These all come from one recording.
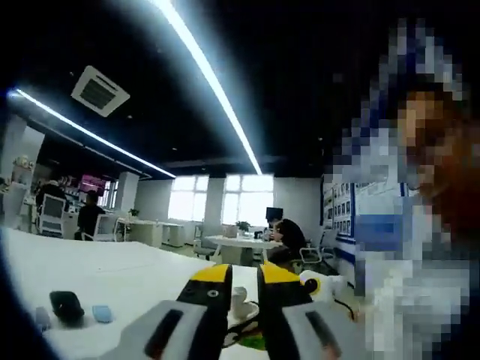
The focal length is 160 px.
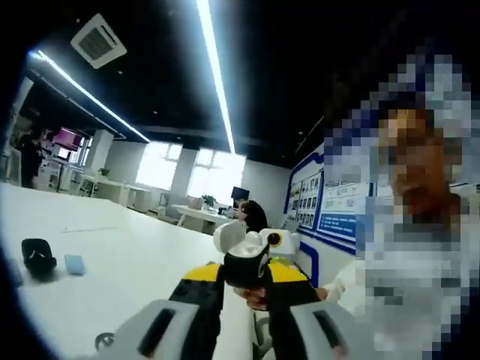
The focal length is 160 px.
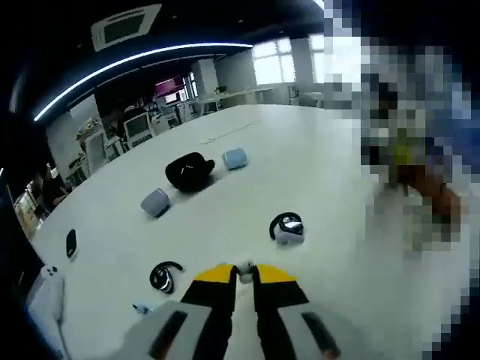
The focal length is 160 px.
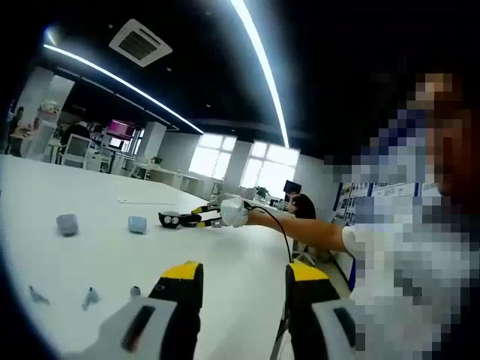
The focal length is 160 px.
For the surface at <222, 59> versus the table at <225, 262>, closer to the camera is the table at <225, 262>.
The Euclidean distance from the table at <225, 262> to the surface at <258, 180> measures 4.69 m.
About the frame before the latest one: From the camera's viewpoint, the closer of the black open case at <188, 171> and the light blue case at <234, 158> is the black open case.
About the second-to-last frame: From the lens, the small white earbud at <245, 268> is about 0.11 m away.
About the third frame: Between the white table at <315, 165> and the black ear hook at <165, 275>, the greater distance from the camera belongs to the white table.
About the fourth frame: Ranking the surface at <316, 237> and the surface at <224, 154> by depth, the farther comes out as the surface at <224, 154>.
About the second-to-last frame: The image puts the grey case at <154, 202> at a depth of 0.24 m.
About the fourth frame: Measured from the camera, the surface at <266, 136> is 4.74 m away.
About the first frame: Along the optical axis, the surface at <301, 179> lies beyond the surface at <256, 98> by 2.73 m.
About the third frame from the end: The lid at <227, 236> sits 0.13 m from the camera.
